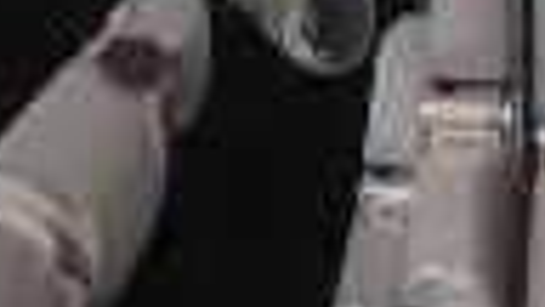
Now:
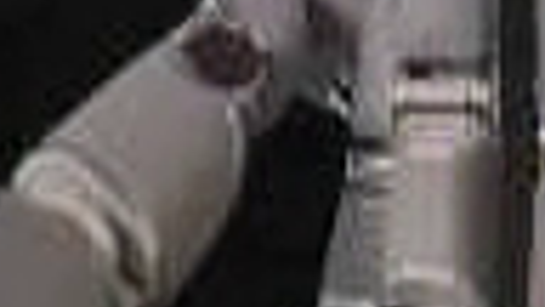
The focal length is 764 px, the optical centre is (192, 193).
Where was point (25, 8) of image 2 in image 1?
out of view
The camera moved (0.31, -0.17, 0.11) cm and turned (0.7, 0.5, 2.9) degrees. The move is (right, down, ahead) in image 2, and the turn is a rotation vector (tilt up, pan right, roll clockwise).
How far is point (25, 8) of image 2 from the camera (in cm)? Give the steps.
In image 1: out of view, so can't triangulate
Estimated depth ~ 115.8 cm
